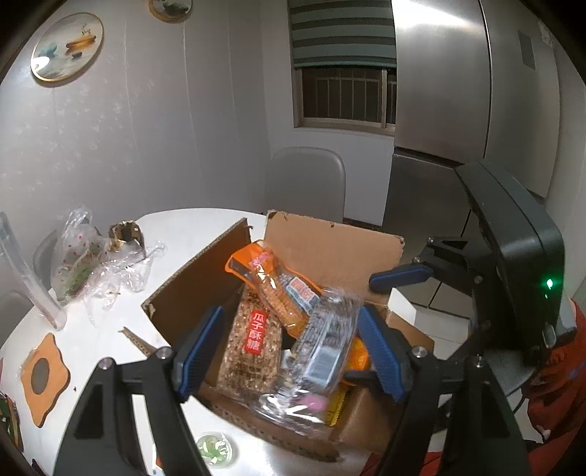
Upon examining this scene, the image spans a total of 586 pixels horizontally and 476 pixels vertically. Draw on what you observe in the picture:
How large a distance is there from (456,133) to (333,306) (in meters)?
0.955

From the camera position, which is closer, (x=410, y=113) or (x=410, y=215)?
(x=410, y=113)

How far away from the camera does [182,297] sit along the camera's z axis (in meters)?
0.164

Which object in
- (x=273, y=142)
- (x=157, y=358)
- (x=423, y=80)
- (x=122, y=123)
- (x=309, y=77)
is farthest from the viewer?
(x=273, y=142)

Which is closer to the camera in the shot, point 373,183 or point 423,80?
point 423,80

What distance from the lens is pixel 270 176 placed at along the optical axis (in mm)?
1128

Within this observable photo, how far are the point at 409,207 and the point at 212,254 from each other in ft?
3.271

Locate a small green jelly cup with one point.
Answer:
(214, 449)

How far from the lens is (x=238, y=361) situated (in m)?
0.149

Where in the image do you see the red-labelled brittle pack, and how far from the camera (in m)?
(253, 352), 0.157 m

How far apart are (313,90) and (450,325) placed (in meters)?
2.027

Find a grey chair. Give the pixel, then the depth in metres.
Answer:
(308, 183), 1.054 metres

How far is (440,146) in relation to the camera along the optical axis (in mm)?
728

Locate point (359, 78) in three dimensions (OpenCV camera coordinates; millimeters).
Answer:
(534, -1341, 1359)

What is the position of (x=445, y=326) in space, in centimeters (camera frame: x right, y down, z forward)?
(93.3, 48.1, 106.9)

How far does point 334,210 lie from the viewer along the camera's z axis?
104.4 centimetres

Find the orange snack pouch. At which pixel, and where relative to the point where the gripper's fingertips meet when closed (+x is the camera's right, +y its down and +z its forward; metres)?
[271, 282], offset (-0.018, -0.004, 0.064)

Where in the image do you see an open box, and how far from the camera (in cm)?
(330, 242), 22.6 cm

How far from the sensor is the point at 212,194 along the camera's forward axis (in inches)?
59.55

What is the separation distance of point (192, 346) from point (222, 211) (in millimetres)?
611

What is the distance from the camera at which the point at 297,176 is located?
1065mm

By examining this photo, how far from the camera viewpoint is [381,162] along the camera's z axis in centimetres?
162.3

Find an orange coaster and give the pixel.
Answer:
[44, 374]
